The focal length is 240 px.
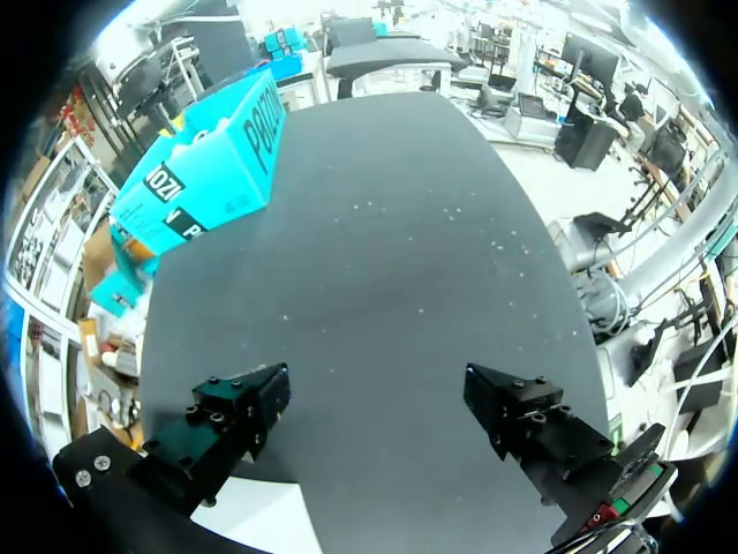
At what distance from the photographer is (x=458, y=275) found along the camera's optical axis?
27.0 centimetres

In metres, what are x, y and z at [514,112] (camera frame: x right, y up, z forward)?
(1.055, 1.297, 1.284)

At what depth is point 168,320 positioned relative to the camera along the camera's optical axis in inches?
11.11

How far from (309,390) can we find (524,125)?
2047 mm

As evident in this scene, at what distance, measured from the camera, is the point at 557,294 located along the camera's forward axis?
0.25 meters

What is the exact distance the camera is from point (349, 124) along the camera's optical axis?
44.8 cm

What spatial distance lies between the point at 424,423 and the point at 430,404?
0.02 metres

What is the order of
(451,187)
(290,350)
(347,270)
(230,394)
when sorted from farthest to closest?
(451,187), (347,270), (290,350), (230,394)

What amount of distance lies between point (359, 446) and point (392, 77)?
11.415ft

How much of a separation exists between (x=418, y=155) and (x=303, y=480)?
1.605 ft

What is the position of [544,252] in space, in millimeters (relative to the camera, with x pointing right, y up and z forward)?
(230, 43, 273)

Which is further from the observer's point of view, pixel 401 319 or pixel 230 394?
pixel 401 319

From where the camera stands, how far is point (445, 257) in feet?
0.92

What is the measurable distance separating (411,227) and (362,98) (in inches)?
19.01

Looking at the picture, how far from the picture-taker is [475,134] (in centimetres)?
40.4

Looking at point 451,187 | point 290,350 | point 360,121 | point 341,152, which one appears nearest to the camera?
point 290,350

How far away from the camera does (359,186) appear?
0.35 m

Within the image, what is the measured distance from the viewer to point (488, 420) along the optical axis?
76mm

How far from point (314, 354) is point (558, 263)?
1.087ft

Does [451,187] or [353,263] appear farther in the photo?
[451,187]

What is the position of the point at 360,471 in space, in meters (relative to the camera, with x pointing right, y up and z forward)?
(-0.015, -0.186, 0.189)

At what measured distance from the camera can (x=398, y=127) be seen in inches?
16.69

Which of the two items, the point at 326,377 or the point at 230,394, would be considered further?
the point at 326,377
